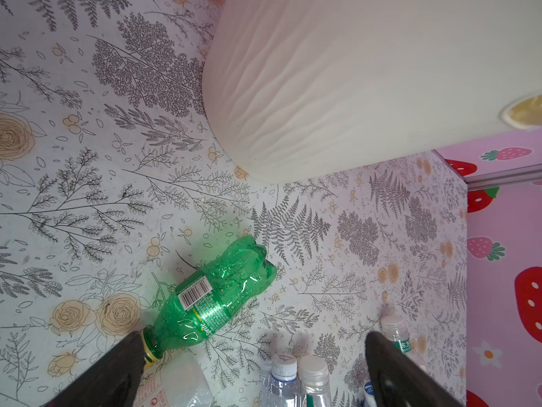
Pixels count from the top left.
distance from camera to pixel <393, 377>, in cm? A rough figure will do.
I'd say 8 centimetres.
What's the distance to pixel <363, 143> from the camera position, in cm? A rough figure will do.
Estimated at 19 centimetres.
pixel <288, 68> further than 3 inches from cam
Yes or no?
yes
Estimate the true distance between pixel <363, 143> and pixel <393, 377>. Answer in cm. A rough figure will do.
Roughly 15 centimetres in a straight line.
